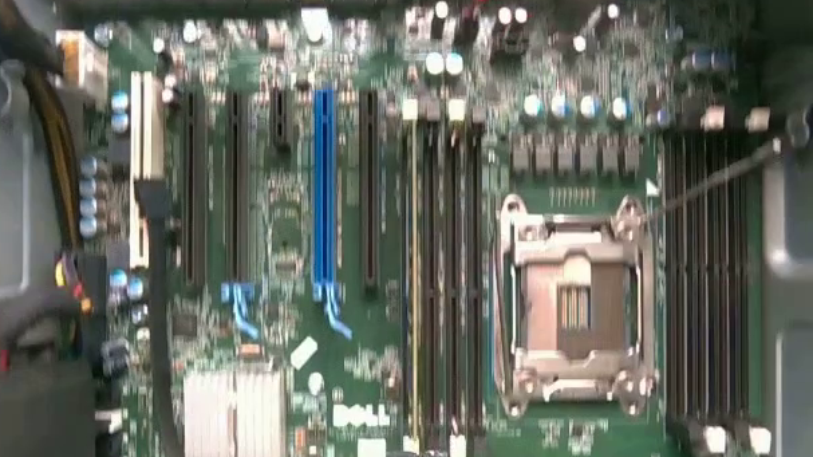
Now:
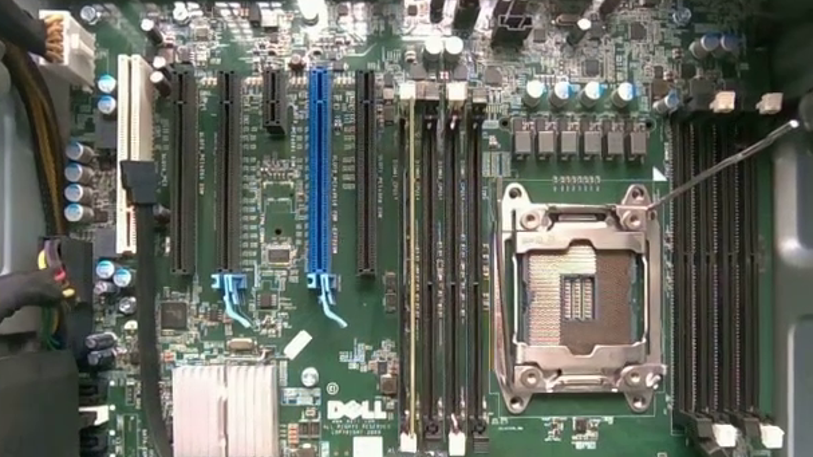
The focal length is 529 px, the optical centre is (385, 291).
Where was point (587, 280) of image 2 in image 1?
[582, 290]
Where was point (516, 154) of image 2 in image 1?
[514, 169]
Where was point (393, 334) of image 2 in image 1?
[396, 341]
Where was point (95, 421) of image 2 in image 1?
[110, 427]
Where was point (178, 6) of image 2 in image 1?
[188, 24]
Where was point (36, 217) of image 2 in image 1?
[53, 231]
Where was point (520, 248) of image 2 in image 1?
[518, 259]
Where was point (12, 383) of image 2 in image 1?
[34, 393]
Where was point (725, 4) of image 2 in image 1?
[715, 23]
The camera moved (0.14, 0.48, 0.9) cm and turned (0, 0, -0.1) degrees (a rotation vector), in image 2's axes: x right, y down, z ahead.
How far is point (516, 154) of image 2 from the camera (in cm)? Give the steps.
Match in image 1: (514, 169)
Lens distortion: small
Corrected for the turn = (514, 169) rotated by (0, 0, 0.1) degrees = (514, 169)
Parallax in y = 169 - 154 = 15 px
Pixels from centre = 169 - 291 = -122 px
Depth = (focal length * move down - pixels from centre * move ahead) / parallax = (529 * 0.48 - (-122) * 0.9) / 15 = (253.92 - (-109.8)) / 15 = 363.72 / 15 = 24.2 cm
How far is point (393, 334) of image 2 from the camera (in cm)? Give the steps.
Match in image 1: (396, 341)
Lens distortion: small
Corrected for the turn = (396, 341) rotated by (0, 0, 0.1) degrees = (396, 341)
Parallax in y = 341 - 334 = 7 px, too small to triangulate
Depth by eye ≈ 23.8 cm
